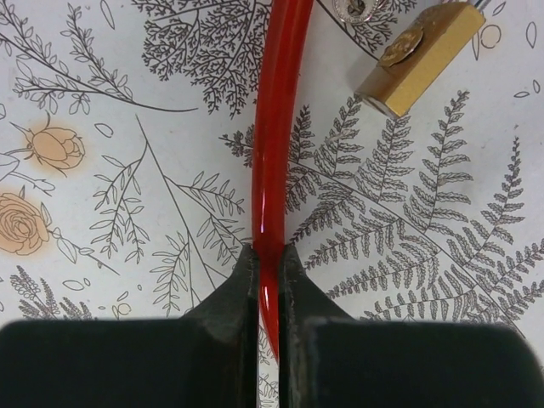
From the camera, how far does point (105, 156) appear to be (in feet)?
0.46

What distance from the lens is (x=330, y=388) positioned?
31mm

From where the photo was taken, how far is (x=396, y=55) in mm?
108

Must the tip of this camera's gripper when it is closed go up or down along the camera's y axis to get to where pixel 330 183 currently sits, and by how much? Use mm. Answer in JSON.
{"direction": "up", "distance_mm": 28}

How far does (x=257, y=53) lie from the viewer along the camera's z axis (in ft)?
0.42

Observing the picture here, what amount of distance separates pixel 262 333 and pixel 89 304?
107 mm

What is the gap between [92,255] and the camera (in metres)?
0.15

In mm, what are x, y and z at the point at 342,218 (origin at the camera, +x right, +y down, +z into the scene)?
(29, 6, 148)

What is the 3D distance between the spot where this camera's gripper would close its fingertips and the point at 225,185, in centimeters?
3.3

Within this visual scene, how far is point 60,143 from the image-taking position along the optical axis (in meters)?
0.14

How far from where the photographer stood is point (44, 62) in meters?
0.13

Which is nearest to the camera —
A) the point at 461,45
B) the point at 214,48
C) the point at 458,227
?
the point at 461,45

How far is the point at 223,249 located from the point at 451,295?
4.03 inches

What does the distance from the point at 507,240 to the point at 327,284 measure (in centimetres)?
7.7

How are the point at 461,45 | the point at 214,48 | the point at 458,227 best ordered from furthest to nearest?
the point at 458,227 > the point at 214,48 > the point at 461,45

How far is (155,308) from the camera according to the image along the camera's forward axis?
162mm

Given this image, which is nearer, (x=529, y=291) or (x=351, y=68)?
(x=351, y=68)

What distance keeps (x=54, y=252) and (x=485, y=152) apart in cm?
17.7

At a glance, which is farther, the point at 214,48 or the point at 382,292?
the point at 382,292

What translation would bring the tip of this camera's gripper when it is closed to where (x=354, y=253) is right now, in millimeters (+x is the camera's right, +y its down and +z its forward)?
(35, 1, 4)

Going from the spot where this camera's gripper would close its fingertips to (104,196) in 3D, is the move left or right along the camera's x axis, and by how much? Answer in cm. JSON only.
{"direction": "left", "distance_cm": 6.5}

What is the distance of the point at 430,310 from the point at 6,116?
18.9 centimetres

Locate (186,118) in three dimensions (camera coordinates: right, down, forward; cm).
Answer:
(-3.1, -3.1, 13.4)

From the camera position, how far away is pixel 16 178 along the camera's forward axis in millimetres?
141

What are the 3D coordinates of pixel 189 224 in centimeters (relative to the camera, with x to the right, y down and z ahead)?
(-3.3, 0.8, 14.8)

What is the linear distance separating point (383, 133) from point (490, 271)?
7.9 centimetres
